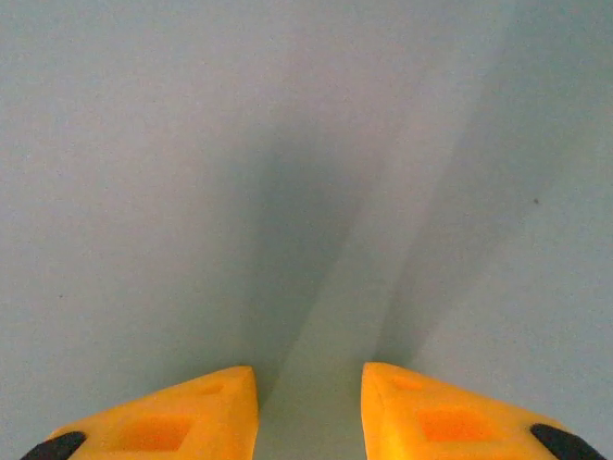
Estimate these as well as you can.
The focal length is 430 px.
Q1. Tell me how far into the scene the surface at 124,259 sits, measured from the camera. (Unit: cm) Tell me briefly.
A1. Roughly 8.8 cm.

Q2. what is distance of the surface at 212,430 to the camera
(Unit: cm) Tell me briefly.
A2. It's about 6.5 cm away.

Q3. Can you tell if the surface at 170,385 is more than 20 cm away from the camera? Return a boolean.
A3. false

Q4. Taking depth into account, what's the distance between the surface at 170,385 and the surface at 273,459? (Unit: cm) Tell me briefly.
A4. Best guess: 2.9 cm.

